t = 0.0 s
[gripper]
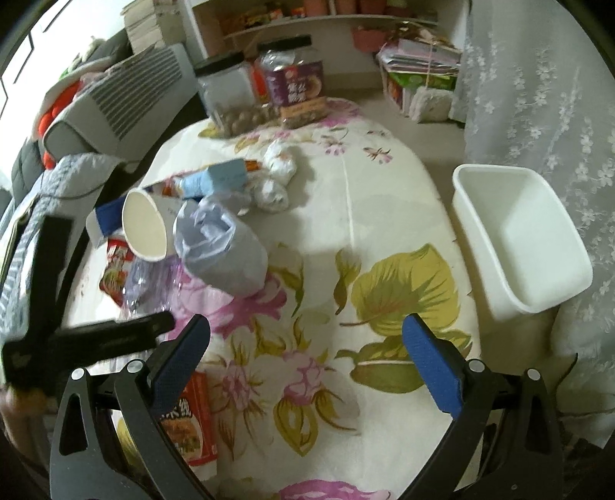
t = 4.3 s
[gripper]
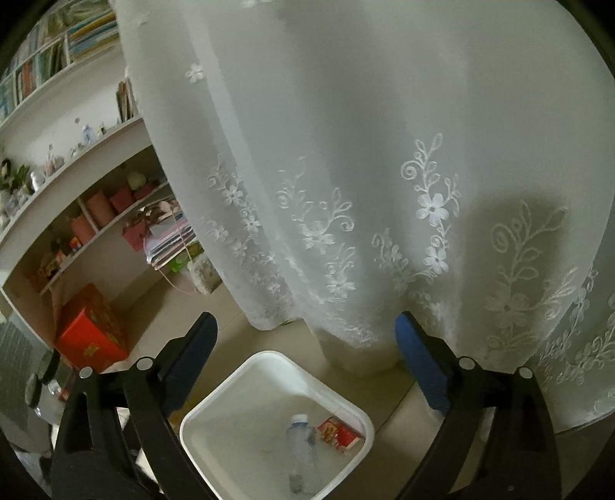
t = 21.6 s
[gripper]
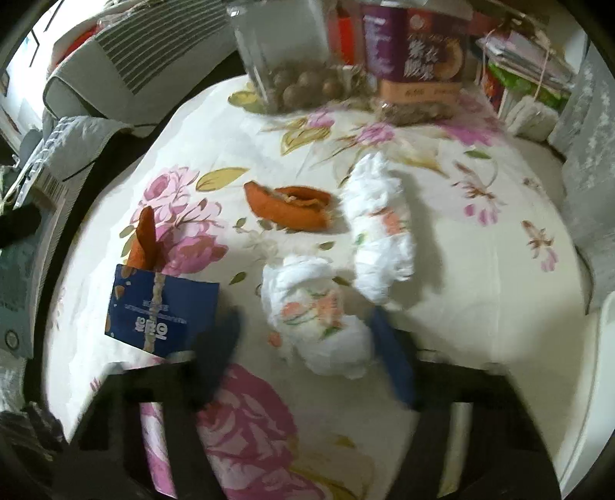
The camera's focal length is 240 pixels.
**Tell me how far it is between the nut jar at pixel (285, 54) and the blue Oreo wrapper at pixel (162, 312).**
~23.6 centimeters

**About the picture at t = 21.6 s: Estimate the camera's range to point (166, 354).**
Somewhere near 11.8 centimeters.

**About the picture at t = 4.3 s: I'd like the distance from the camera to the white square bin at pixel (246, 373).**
About 32.7 centimeters.

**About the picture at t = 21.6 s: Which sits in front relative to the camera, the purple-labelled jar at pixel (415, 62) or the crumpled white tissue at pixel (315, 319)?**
The crumpled white tissue is in front.

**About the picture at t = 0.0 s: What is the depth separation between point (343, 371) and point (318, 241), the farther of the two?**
Around 7.0 centimeters, I think.

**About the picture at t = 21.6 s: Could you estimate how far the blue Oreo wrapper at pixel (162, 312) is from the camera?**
I'd say 12.6 centimeters.

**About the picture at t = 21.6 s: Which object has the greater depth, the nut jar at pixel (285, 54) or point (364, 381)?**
The nut jar at pixel (285, 54) is the more distant one.

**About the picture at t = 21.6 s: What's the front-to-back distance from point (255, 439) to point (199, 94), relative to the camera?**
The gap is 20.7 centimeters.

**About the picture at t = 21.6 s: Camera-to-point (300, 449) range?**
I'd say 9.8 centimeters.

